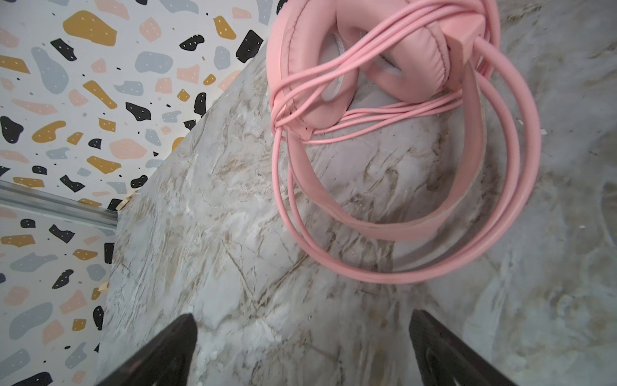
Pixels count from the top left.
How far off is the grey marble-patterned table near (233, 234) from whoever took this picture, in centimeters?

Approximately 27.5 cm.

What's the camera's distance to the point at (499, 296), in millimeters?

126 mm or so.

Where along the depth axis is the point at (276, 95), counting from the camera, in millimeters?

Depth: 175 mm.

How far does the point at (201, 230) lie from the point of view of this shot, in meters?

The depth is 0.315 m.

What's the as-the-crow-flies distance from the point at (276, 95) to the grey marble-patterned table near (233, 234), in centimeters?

My estimate is 16.9 cm.

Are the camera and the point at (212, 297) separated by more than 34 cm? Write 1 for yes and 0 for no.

0

